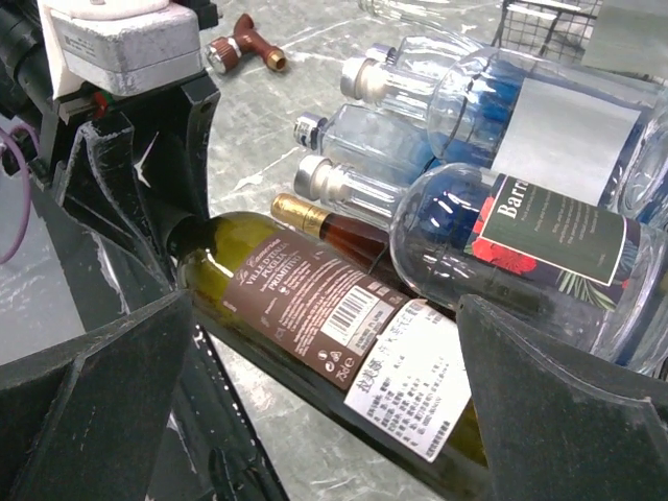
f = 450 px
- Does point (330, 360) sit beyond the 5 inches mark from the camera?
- yes
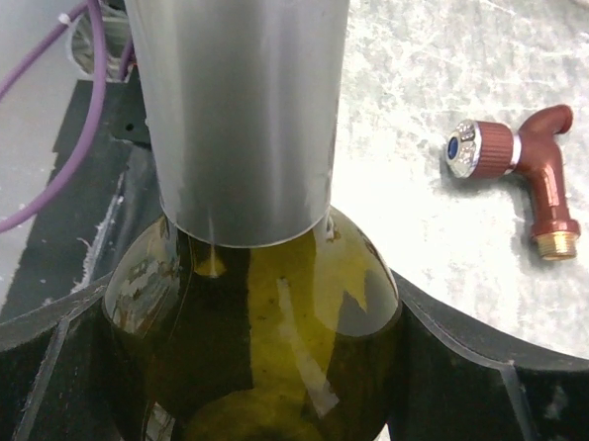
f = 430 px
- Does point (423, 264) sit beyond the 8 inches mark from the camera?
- yes
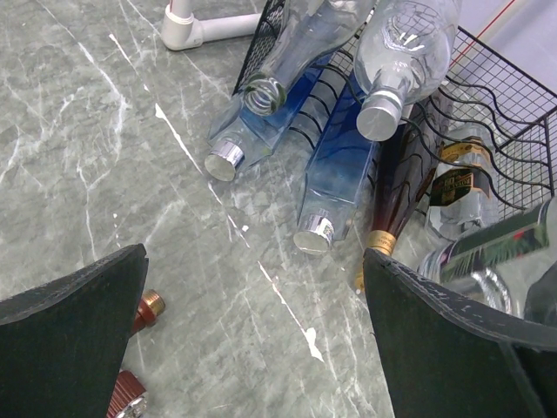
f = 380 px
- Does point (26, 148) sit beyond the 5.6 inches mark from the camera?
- yes
